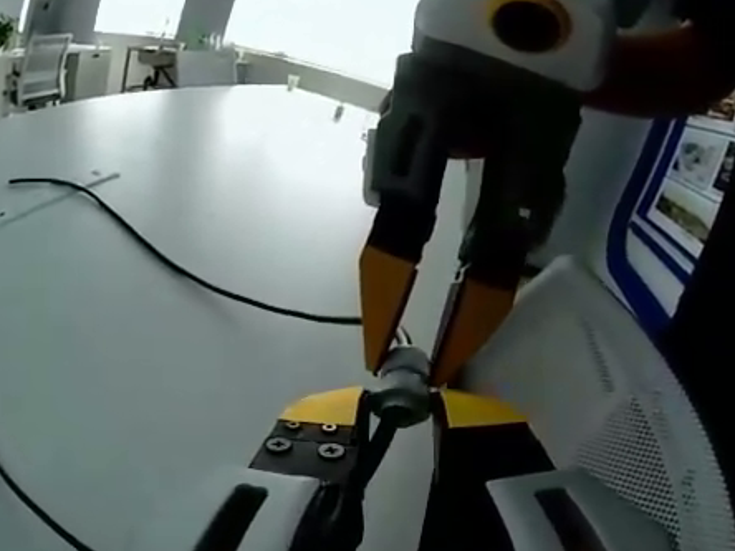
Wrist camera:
Question: Determine the distance from the gland at (x=398, y=391) to pixel (x=149, y=397). (Unit: m)
Answer: About 0.22 meters

Question: Of the gland at (x=398, y=391) and pixel (x=234, y=19), which one is farther from the camera?
Answer: Pixel (x=234, y=19)

Question: What's the z-distance of pixel (x=282, y=47) from the camera? (Unit: m)
Answer: About 2.35 meters

Question: How much distance separates the camera from pixel (x=149, y=397)? (Unit: m)
Answer: About 0.23 meters

